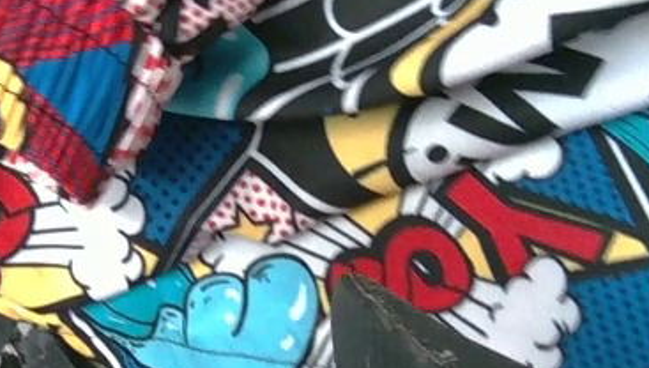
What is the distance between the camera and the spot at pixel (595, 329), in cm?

approximately 19.9 cm

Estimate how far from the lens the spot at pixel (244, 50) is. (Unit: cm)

approximately 21.0 cm

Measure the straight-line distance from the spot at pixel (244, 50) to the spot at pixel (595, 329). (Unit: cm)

approximately 11.2 cm

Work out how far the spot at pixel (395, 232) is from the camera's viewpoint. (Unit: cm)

approximately 22.4 cm

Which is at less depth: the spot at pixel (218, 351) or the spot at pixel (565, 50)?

the spot at pixel (565, 50)

